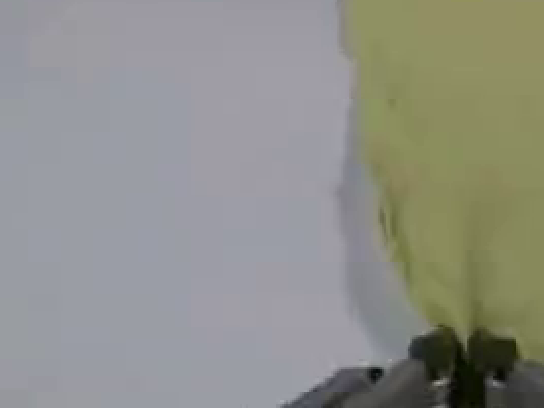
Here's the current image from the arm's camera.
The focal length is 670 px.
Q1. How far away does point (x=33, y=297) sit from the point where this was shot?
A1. 23.9 cm.

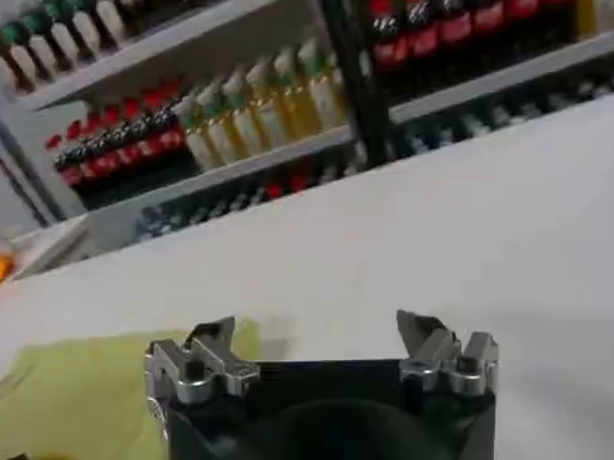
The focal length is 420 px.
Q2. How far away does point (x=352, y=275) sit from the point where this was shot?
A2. 37.8 cm.

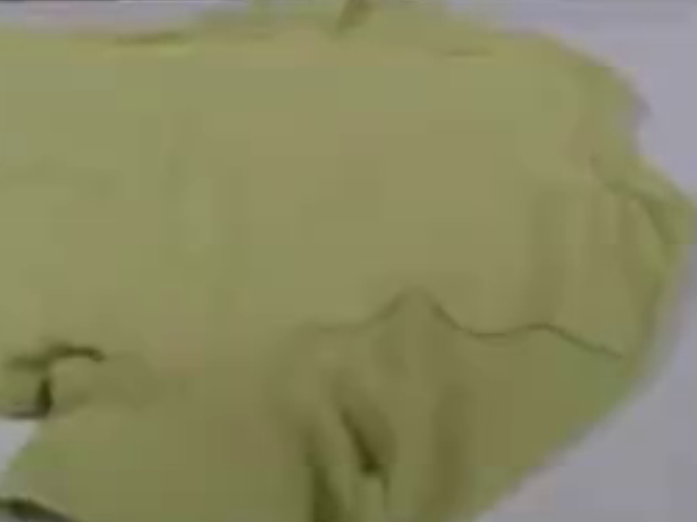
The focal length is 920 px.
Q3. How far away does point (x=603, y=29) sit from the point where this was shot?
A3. 62.3 cm.

